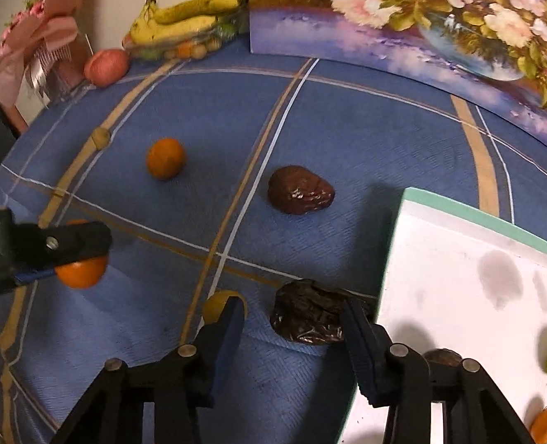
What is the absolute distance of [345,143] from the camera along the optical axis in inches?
8.09

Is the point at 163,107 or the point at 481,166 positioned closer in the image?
the point at 481,166

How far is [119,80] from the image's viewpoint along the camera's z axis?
13.20 inches

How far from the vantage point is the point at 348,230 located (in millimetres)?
169

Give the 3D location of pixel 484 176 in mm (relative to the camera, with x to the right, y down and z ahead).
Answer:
(201, -48, 178)

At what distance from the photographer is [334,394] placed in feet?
0.396

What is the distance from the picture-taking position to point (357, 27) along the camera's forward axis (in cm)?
24.1

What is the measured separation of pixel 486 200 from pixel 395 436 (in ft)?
0.724

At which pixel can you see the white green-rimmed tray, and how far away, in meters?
[491, 221], 0.137 meters

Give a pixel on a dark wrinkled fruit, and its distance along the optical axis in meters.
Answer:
(312, 317), 0.121 meters

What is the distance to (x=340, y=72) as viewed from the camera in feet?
0.883

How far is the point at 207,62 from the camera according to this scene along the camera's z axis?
31.0 cm

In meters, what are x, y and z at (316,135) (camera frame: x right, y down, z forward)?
(0.037, -0.077, 0.213)

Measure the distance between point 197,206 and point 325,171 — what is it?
0.337 ft

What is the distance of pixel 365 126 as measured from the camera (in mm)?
215

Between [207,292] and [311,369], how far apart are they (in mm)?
82

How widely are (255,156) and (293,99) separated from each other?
0.286 ft

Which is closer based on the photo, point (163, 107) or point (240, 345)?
point (240, 345)

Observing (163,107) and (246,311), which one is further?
(163,107)
